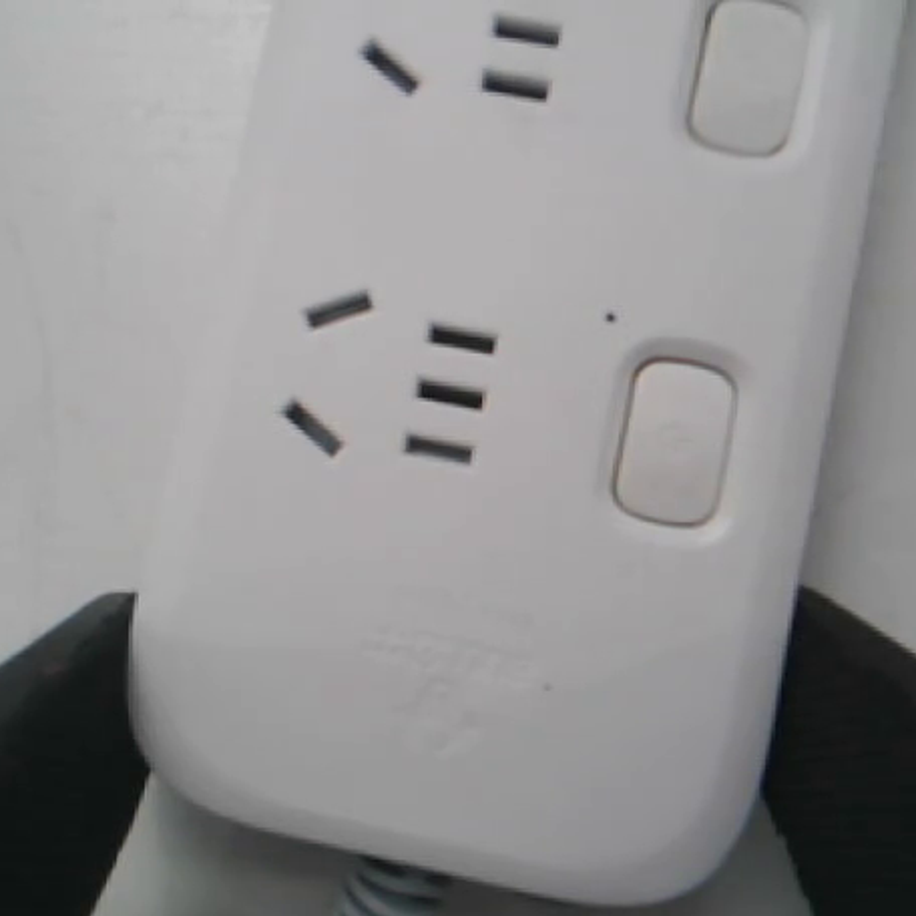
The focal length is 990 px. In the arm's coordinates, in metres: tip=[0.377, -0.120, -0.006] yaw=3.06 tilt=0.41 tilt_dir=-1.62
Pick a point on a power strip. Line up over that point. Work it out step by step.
Power strip: pixel (471, 603)
Spot straight below the gripper: (460, 701)
Offset right in the image ≈ 0.001 m
Offset up in the image ≈ 0.013 m
Image right, in the arm's axes = (cos(yaw), sin(yaw)) = (cos(3.06), sin(3.06)) = (-0.997, 0.082)
Image up, in the arm's axes = (-sin(yaw), cos(yaw)) = (-0.082, -0.997)
Move = offset right · image right + offset up · image up = 0.001 · (-0.997, 0.082) + 0.013 · (-0.082, -0.997) = (-0.002, -0.013) m
Goal = tip + move = (0.377, -0.120) + (-0.002, -0.013) = (0.375, -0.133) m
Distance to move = √((-0.002)² + (-0.013)²) = 0.013 m
Lined up before moving (within 0.02 m)? 0.013 < 0.02, so yes
